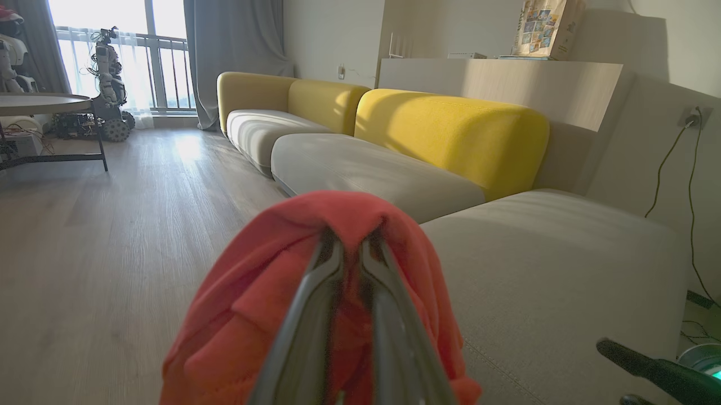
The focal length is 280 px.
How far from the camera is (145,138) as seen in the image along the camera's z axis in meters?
2.584

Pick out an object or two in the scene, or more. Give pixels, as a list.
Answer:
- fabric [264,298]

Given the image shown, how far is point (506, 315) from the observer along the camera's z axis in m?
0.439

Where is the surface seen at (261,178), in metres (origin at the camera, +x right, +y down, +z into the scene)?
(-0.653, -0.102, 1.870)

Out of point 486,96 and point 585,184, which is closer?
point 585,184

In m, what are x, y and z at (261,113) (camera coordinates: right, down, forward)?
(-0.806, -0.664, 2.292)

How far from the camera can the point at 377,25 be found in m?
2.043

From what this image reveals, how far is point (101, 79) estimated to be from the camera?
2284 mm

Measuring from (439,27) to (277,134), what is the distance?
4.460 ft

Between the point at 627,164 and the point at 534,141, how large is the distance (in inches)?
18.68

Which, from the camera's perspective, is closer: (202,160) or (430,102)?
(430,102)

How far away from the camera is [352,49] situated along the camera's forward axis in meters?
2.304

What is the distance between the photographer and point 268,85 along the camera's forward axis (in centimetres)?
262.1

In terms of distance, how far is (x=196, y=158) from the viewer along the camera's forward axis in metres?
2.158

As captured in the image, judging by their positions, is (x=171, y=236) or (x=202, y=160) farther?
(x=202, y=160)

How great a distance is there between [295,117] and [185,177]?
898 mm

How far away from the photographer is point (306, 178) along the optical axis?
4.276ft

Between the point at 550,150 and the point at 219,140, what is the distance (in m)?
2.715
